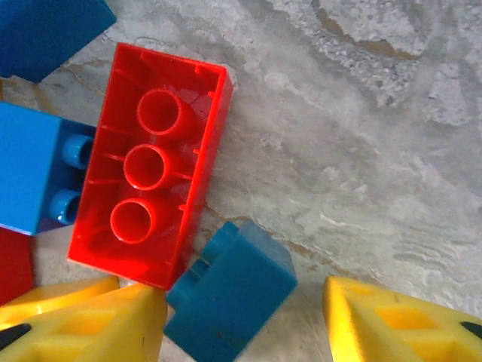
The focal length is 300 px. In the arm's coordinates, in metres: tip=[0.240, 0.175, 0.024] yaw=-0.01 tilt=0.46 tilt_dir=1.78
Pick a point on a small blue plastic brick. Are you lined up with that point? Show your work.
Small blue plastic brick: pixel (230, 290)
Going straight down, the gripper lands at: (245, 292)
Offset right in the picture ≈ -0.002 m
Offset up in the picture ≈ 0.007 m
Picture right, in the arm's axes = (cos(yaw), sin(yaw)) = (cos(-0.01), sin(-0.01)) = (1.000, -0.010)
Picture up, in the arm's axes = (-sin(yaw), cos(yaw)) = (0.010, 1.000)
Move = offset right × picture right + offset up × picture up = -0.002 × (1.000, -0.010) + 0.007 × (0.010, 1.000) = (-0.002, 0.007) m
Goal = tip + move = (0.240, 0.175) + (-0.002, 0.007) = (0.238, 0.182) m
Distance to move = √((-0.002)² + 0.007²) = 0.007 m
Lined up (within 0.02 m)? 0.007 < 0.02, so yes
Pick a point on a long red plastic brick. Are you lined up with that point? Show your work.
Long red plastic brick: pixel (151, 196)
Going straight down, the gripper lands at: (245, 292)
Offset right in the picture ≈ -0.029 m
Offset up in the picture ≈ 0.031 m
Picture right, in the arm's axes = (cos(yaw), sin(yaw)) = (cos(-0.01), sin(-0.01)) = (1.000, -0.010)
Picture up, in the arm's axes = (-sin(yaw), cos(yaw)) = (0.010, 1.000)
Move = offset right × picture right + offset up × picture up = -0.029 × (1.000, -0.010) + 0.031 × (0.010, 1.000) = (-0.029, 0.031) m
Goal = tip + move = (0.240, 0.175) + (-0.029, 0.031) = (0.211, 0.206) m
Distance to move = √((-0.029)² + 0.031²) = 0.042 m
Lined up (within 0.02 m)? 0.042 ≥ 0.02, so no
